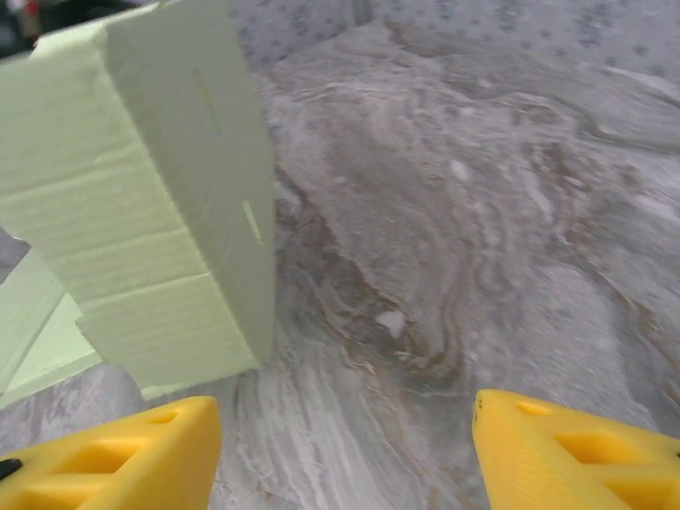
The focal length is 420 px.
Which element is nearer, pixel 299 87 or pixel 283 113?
pixel 283 113

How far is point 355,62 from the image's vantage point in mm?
620

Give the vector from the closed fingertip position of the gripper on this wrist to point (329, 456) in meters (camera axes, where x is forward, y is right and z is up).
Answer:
(0.134, -0.007, -0.075)

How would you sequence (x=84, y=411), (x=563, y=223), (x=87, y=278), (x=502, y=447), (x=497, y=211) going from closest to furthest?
1. (x=502, y=447)
2. (x=87, y=278)
3. (x=84, y=411)
4. (x=563, y=223)
5. (x=497, y=211)

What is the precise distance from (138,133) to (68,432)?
0.873 feet

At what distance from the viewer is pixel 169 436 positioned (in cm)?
7.2

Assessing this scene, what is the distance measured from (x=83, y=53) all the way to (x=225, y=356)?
8.5 centimetres

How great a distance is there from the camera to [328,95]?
0.556 m

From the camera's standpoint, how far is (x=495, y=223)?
0.329 m

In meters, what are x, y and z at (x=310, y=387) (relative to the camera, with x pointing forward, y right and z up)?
(0.259, -0.019, -0.082)

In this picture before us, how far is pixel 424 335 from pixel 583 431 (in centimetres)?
20.2

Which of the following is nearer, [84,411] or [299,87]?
[84,411]

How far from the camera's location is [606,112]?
0.408 meters

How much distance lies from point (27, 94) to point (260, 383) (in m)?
0.219

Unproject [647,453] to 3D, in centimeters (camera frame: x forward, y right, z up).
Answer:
(6.3, 4.7, -3.0)

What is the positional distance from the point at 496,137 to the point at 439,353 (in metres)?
0.254

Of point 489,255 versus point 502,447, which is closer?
point 502,447

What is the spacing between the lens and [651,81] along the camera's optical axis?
43.3 centimetres

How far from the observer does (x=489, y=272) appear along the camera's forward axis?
0.974ft

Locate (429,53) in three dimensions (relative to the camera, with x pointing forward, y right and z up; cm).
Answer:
(59.3, 12.7, 29.0)

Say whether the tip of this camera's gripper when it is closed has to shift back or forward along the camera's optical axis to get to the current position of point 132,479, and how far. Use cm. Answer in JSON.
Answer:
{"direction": "back", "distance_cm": 3.4}

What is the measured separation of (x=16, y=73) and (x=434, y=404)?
230 millimetres

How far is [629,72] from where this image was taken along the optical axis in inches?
17.87

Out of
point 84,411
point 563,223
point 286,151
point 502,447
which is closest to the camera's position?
point 502,447

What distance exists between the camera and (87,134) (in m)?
0.087

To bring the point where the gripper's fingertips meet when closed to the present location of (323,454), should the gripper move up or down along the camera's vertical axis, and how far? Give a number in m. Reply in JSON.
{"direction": "down", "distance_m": 0.075}

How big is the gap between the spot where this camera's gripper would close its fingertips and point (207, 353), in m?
0.052
